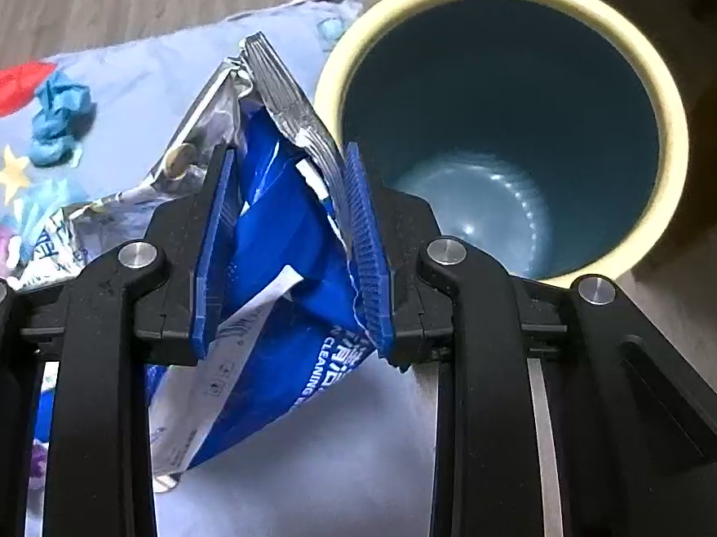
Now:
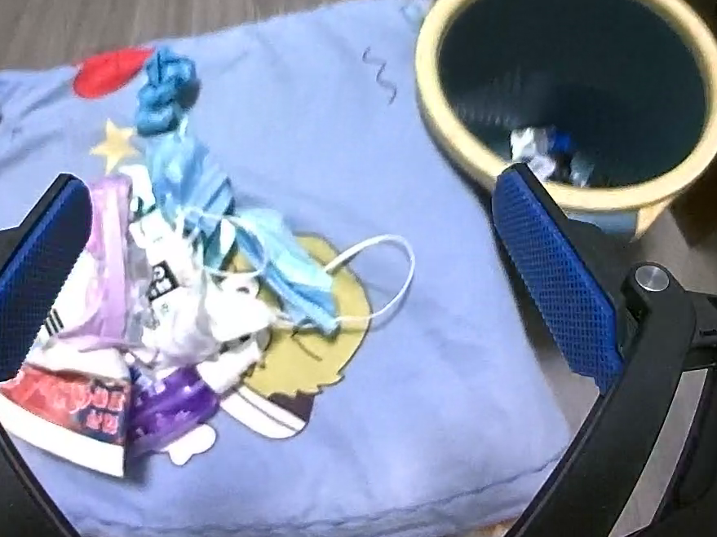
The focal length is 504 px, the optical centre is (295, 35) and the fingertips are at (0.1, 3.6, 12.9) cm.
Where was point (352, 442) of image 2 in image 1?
[221, 505]
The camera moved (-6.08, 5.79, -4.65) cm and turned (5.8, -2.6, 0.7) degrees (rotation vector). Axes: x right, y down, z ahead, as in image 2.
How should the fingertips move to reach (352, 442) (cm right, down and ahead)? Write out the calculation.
Match in image 1: (221, 505)
Lens distortion: too large to triangulate
Estimated depth: about 20.4 cm
Right of the camera: about 3.1 cm
Down from the camera: about 22.0 cm
From the fingertips = (right, down, depth) - fingertips = (3.1, 22.0, 20.4) - (0.1, 3.6, 12.9) = (3.0, 18.4, 7.5) cm
If I closed now, would that point be between the fingertips? no
